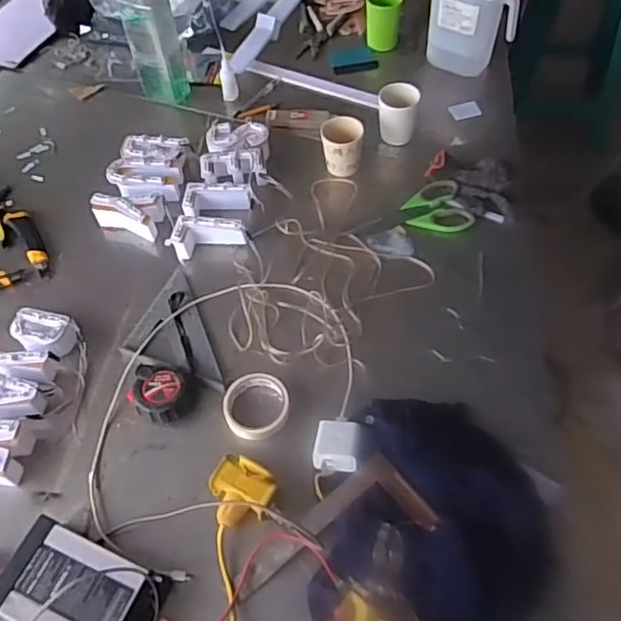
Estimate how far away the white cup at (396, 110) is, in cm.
110.5
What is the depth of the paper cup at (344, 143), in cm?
107.8
